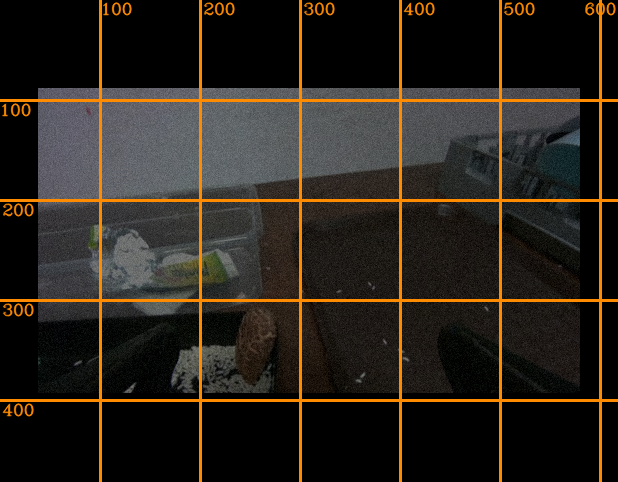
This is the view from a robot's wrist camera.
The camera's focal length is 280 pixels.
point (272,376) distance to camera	23.9 centimetres.
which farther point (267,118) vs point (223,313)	Point (267,118).
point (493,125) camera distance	67.2 centimetres.
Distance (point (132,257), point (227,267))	8.1 centimetres.
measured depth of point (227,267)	27.1 centimetres.
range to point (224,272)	27.4 centimetres.
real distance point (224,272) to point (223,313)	4.1 centimetres.
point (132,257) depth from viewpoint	23.8 centimetres.
